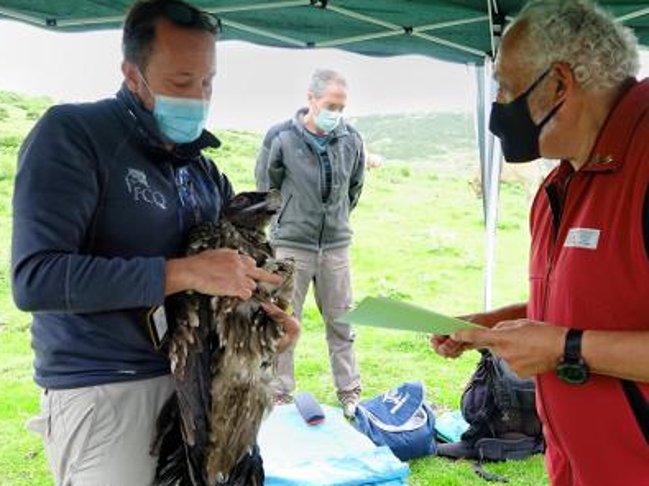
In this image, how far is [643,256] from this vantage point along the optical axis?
139cm

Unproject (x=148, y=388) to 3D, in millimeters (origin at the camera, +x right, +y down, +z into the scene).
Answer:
(-483, 402, 1961)

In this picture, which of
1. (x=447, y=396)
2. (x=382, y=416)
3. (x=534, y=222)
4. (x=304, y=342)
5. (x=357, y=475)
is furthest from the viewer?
(x=304, y=342)

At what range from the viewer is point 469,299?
953cm

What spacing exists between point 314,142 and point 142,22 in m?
3.53

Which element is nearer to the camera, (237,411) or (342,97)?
(237,411)

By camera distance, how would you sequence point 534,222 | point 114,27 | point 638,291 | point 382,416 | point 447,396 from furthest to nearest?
point 447,396
point 382,416
point 114,27
point 534,222
point 638,291

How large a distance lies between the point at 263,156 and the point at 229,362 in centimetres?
388

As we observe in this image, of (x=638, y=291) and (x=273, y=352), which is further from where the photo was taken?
(x=273, y=352)

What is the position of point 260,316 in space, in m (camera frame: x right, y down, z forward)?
(-0.18, 0.21, 1.98)

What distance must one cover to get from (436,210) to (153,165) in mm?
11733

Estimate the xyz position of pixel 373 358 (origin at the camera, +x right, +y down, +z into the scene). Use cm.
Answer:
(53, 123, 737)

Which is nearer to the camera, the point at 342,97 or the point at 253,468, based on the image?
the point at 253,468

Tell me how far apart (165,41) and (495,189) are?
3.99 m

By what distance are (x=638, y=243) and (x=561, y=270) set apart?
0.75 ft

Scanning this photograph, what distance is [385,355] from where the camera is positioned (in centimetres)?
746

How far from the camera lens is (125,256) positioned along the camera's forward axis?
191 cm

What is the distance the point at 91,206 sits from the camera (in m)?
1.82

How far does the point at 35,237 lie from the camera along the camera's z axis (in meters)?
1.74

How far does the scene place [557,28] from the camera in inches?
62.9

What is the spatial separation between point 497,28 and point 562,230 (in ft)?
8.18

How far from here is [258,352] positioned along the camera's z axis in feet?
6.48

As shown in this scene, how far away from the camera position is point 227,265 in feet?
5.85
